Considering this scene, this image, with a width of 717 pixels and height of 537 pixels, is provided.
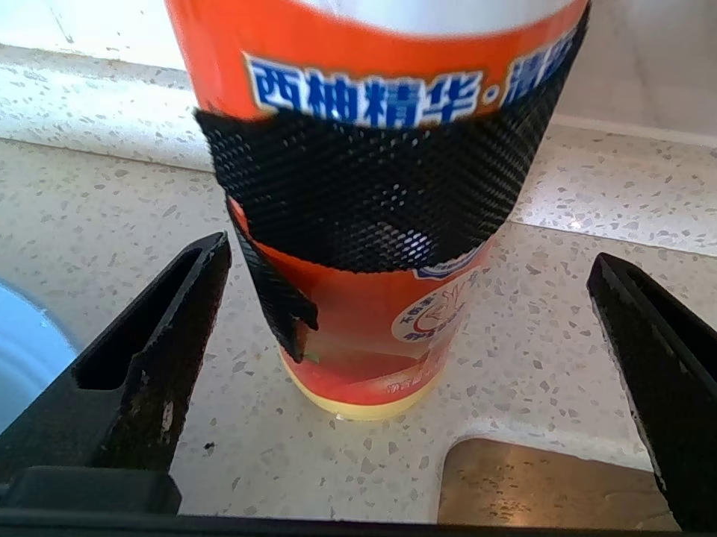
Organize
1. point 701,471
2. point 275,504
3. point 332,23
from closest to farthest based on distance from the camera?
point 332,23
point 701,471
point 275,504

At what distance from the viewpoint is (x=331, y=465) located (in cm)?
15.3

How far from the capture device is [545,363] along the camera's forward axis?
176mm

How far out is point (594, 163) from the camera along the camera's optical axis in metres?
0.189

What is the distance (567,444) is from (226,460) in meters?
0.112

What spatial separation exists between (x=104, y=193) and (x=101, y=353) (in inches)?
5.95

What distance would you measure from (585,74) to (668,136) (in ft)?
0.138

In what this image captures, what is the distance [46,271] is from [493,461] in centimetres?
17.5

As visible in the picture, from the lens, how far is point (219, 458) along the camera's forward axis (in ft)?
0.505

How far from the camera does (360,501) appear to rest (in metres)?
0.148

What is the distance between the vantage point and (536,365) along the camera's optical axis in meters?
0.175

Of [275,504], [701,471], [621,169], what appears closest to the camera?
[701,471]

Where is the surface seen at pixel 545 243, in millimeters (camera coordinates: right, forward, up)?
(80, 206, 11)

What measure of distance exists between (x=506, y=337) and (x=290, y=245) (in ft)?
0.421

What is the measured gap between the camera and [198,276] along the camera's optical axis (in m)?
0.100

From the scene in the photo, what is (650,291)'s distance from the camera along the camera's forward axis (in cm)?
9.7

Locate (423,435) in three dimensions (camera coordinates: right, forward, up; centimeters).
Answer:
(2.2, 16.0, -5.5)

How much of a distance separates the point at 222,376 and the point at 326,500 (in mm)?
55

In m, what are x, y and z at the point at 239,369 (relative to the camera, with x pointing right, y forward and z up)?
(-0.042, 0.172, -0.036)

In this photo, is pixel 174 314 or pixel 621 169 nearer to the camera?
pixel 174 314

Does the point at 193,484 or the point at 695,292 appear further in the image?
the point at 695,292

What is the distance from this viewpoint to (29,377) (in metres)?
0.153

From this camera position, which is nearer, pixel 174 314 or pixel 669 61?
pixel 174 314
